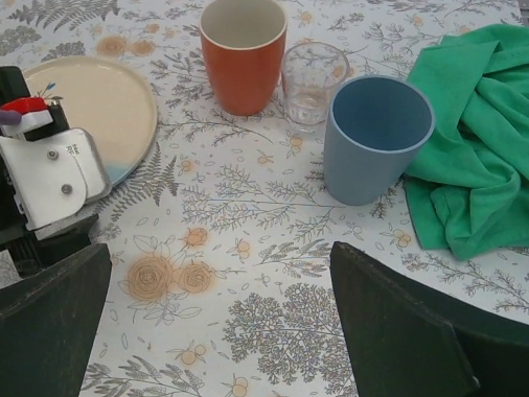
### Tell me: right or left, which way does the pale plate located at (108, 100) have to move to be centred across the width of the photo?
right

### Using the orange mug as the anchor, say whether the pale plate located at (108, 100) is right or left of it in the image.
left

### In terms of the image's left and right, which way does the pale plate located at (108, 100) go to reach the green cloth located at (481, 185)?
right

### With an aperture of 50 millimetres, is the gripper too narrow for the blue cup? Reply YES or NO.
YES

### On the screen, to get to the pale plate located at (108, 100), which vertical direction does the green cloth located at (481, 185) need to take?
up

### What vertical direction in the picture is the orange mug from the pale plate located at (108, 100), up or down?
up

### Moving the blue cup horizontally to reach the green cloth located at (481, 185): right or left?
right

